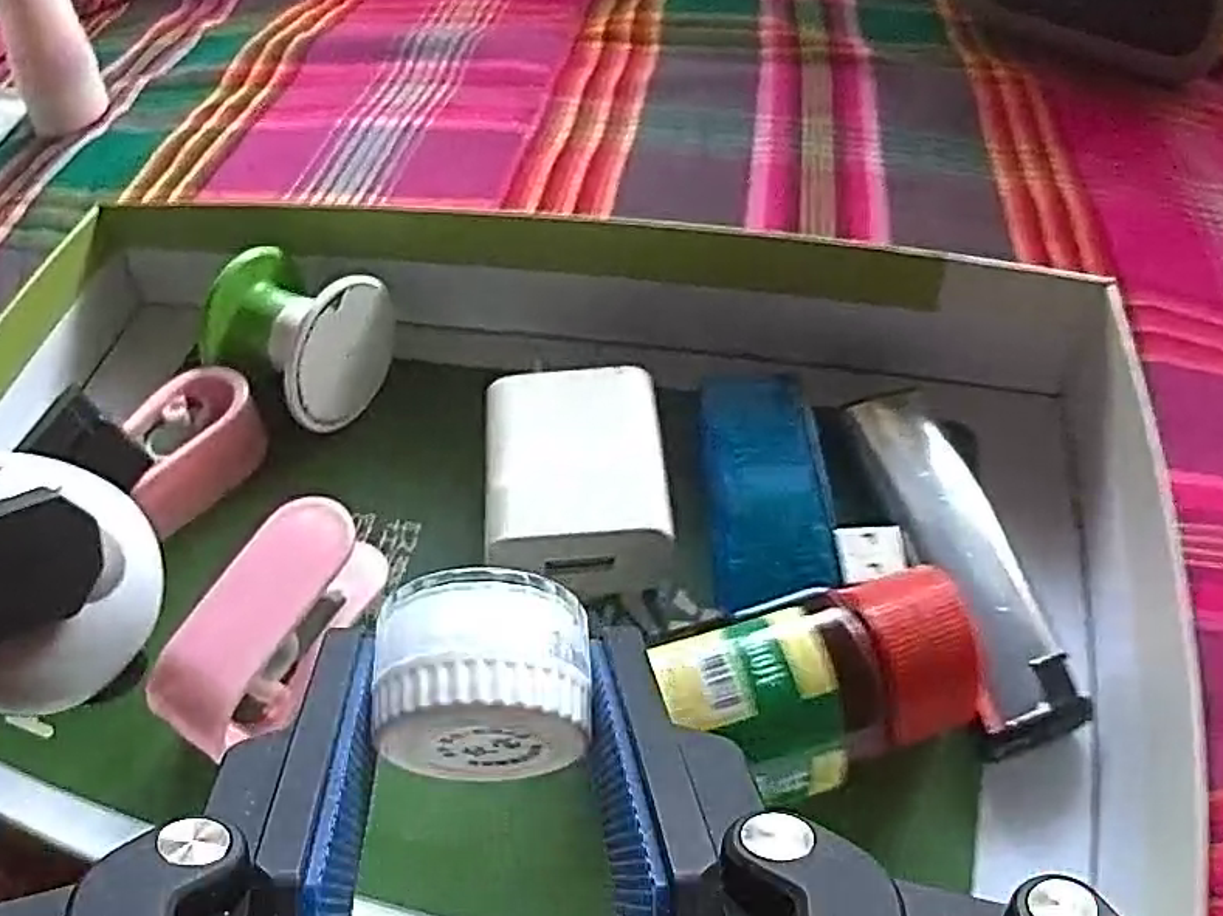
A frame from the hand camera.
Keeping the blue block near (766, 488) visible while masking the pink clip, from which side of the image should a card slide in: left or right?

Left.

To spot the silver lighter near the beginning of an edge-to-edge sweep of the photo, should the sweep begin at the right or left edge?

Right.

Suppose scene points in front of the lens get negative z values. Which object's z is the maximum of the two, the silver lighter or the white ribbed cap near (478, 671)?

The white ribbed cap.

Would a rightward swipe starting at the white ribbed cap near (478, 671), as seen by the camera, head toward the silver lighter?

Yes.

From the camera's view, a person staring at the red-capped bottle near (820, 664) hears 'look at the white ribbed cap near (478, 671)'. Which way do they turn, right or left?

Left.

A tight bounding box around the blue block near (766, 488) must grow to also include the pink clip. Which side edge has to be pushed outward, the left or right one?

Left.

